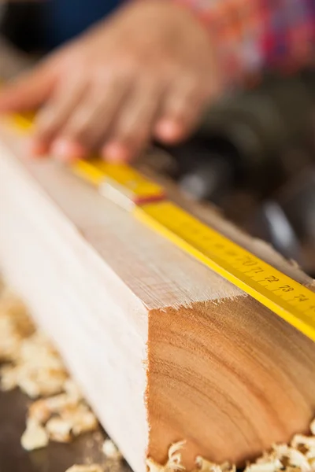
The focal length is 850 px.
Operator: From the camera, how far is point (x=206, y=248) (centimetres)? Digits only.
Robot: 34.3
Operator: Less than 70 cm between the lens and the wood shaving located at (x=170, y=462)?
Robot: Yes
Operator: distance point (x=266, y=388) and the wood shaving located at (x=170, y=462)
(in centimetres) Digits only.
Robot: 4.6
